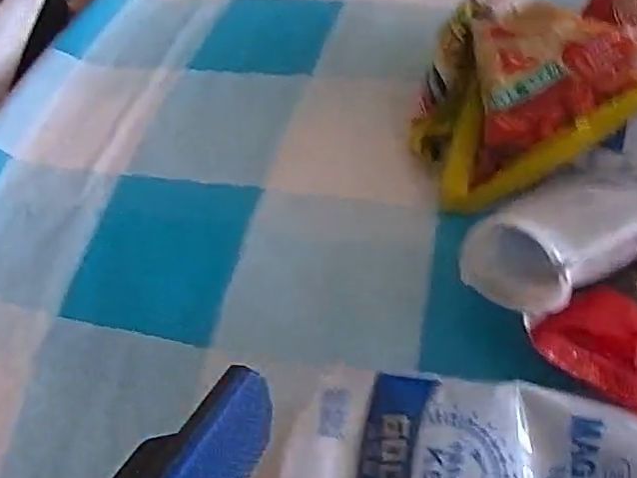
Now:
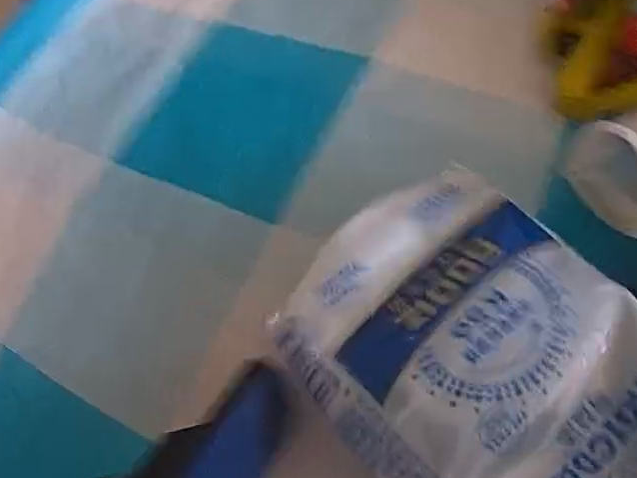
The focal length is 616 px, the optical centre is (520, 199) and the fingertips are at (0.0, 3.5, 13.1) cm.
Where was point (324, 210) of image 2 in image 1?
[249, 328]
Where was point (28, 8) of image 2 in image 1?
out of view
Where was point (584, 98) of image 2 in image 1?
[465, 197]
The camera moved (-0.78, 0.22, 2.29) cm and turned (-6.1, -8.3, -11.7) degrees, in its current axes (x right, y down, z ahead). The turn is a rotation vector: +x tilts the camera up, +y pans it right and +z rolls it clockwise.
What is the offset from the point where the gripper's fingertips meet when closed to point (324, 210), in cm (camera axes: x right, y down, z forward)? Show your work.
Match in image 1: (249, 328)
Lens distortion: too large to triangulate
Depth by eye: about 14.0 cm
Right of the camera: about -4.6 cm
Down from the camera: about 0.3 cm
Offset = (right, down, depth) - fingertips = (-4.6, 0.3, 14.0) - (0.0, 3.5, 13.1) = (-4.6, -3.2, 0.9) cm
Is that point where the fingertips would close? no
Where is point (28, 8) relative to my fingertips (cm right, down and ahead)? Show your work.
Match in image 1: out of view, so can't triangulate
Depth by eye: about 15.6 cm
Right of the camera: about -17.3 cm
Down from the camera: about -6.7 cm
Offset = (right, down, depth) - fingertips = (-17.3, -6.7, 15.6) - (0.0, 3.5, 13.1) = (-17.3, -10.2, 2.5) cm
Is that point where the fingertips would close? no
